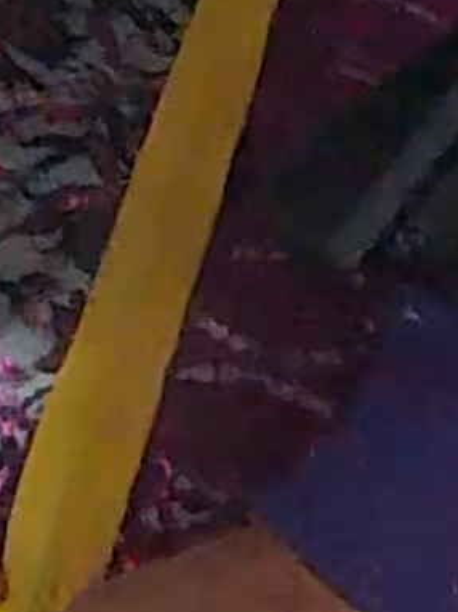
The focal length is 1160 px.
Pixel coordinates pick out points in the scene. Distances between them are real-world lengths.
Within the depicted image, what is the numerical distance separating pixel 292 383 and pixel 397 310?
3.6 centimetres

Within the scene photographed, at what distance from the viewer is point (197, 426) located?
0.326 meters

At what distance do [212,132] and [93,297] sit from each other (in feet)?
0.236

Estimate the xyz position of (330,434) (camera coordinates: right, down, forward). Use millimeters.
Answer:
(27, 34, 321)

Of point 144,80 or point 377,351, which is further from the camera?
point 144,80

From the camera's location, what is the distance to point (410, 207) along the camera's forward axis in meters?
0.342

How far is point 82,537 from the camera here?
12.16 inches

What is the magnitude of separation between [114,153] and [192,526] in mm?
126

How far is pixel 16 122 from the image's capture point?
37.6cm

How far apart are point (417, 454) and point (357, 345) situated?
0.035 metres

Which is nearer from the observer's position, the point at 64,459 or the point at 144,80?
the point at 64,459

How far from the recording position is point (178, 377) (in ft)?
1.094

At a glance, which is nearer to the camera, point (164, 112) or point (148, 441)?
point (148, 441)

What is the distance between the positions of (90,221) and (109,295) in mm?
28

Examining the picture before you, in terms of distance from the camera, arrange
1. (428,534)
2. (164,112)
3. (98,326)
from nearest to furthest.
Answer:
(428,534), (98,326), (164,112)

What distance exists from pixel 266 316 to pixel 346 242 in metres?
0.033

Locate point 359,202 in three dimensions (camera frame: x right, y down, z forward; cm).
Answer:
(3.9, -3.1, 35.1)

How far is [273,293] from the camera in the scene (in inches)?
13.58

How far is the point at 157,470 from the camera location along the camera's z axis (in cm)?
31.9

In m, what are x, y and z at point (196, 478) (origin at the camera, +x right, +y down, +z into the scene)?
(-0.009, 0.046, 0.318)

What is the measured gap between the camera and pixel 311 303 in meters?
0.341

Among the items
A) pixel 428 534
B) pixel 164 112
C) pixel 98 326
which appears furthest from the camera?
pixel 164 112

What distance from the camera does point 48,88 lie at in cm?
38.3
